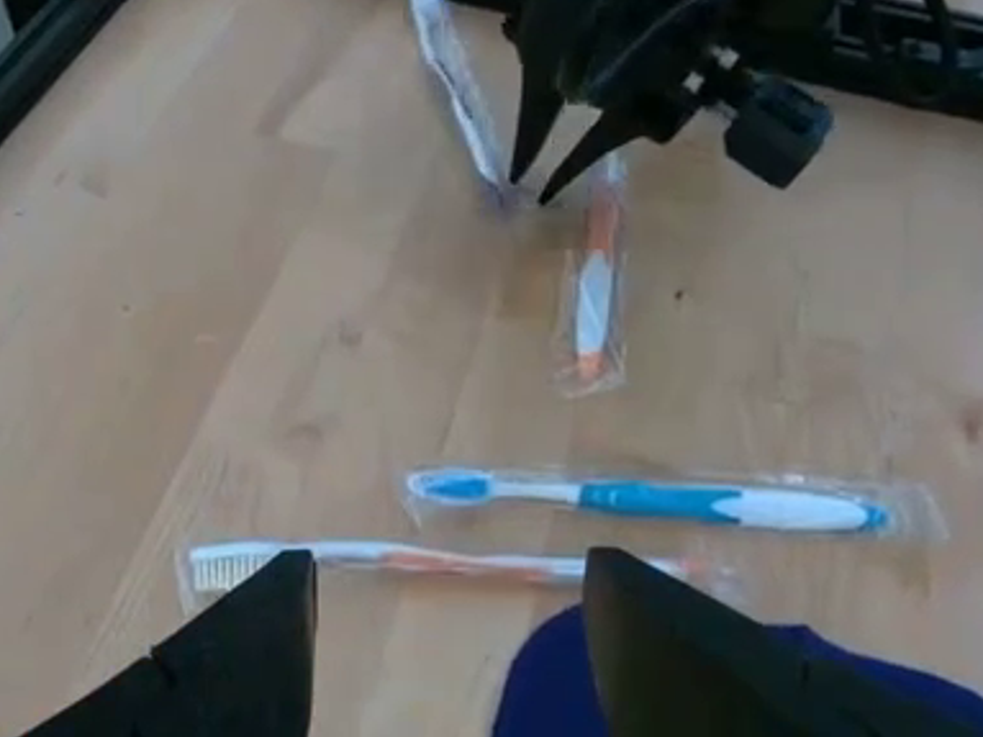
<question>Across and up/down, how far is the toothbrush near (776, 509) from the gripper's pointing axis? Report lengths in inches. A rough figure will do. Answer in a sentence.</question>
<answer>To center the toothbrush near (776, 509) on the tool axis, the gripper moves 6 in right and 3 in down.</answer>
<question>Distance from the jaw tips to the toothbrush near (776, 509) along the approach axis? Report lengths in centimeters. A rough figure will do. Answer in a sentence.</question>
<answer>The gripper's remaining advance to be level with the toothbrush near (776, 509) is 19 cm.</answer>
